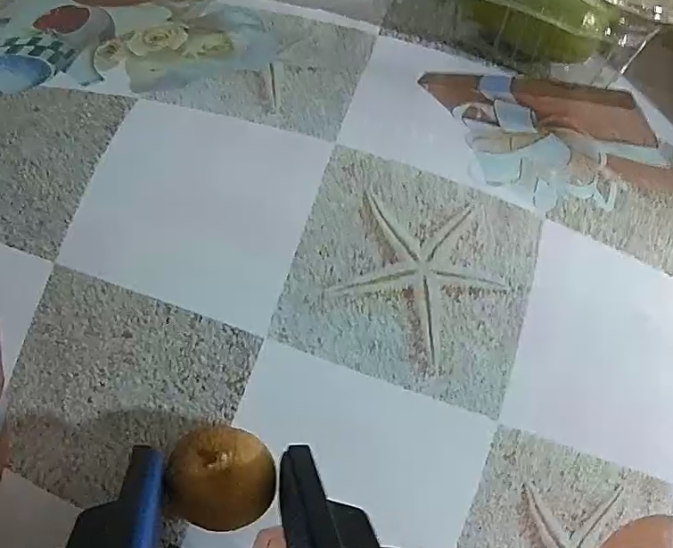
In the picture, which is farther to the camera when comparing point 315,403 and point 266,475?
point 315,403

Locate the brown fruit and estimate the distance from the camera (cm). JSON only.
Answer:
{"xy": [223, 490], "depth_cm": 11.0}

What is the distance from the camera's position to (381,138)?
0.17m

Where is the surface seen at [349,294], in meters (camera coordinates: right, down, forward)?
(0.004, 0.006, 0.148)

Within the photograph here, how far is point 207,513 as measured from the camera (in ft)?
0.36

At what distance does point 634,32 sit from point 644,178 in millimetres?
52

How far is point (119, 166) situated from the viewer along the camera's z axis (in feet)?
0.52

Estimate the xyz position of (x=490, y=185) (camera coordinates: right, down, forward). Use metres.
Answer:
(0.048, -0.027, 0.164)

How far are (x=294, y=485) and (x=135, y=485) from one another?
3.2 centimetres

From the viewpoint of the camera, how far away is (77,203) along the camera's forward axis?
0.15 meters

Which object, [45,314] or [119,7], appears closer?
[45,314]

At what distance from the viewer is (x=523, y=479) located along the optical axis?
0.438 ft

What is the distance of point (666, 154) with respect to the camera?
17.8 cm

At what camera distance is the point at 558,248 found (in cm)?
15.7

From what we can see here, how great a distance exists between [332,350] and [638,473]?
0.322ft

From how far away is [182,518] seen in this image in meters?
0.12

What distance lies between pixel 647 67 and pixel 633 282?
0.360 ft

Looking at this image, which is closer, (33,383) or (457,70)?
(33,383)
